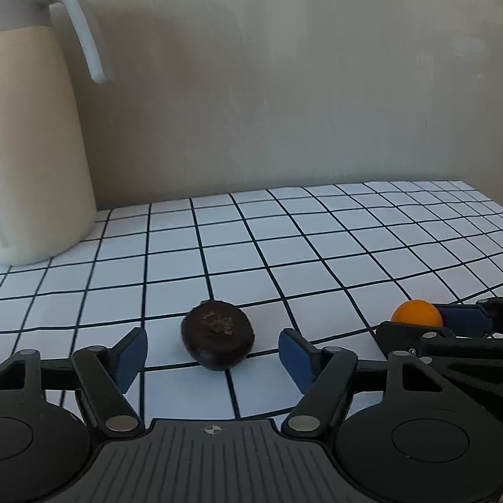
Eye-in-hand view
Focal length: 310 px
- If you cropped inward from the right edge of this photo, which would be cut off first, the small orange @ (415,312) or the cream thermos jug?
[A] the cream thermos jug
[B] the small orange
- B
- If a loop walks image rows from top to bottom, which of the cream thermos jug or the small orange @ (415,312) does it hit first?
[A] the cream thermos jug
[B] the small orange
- A
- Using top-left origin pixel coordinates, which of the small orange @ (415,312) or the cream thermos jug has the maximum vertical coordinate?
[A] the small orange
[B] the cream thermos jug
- A
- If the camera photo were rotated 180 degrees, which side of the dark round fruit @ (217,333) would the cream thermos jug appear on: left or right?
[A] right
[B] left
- A
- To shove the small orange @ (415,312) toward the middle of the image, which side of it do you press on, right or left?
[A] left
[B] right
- B
